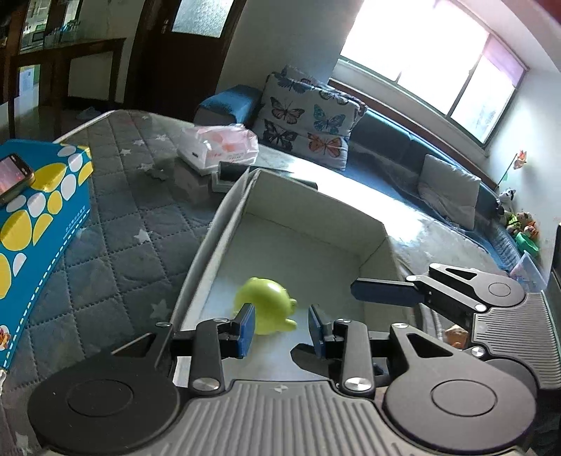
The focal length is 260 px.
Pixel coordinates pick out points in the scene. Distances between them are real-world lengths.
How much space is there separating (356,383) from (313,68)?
1981 millimetres

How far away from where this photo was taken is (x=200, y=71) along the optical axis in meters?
1.65

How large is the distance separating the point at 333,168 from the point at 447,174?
1018 mm

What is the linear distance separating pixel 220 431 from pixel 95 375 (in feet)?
0.13

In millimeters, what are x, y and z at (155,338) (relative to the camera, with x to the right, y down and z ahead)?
(-46, 34, 79)

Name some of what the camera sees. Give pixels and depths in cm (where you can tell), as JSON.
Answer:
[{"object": "box", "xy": [224, 218]}, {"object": "green toy", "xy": [267, 307], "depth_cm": 19.8}]

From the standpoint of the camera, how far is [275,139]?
1419mm

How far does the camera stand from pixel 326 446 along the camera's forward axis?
0.129 feet

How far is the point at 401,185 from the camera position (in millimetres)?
1771

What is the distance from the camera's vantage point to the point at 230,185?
1.151ft

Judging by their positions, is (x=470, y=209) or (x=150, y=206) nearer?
(x=150, y=206)

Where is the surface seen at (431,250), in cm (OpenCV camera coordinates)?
(29.8, 1.7, 47.2)

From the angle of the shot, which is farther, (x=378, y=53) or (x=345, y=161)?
(x=378, y=53)

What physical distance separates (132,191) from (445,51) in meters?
3.10

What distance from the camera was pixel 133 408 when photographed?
0.04 metres

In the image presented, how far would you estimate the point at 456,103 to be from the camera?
212.3cm

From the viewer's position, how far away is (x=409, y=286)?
6.68 inches

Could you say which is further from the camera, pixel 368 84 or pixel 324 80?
pixel 368 84
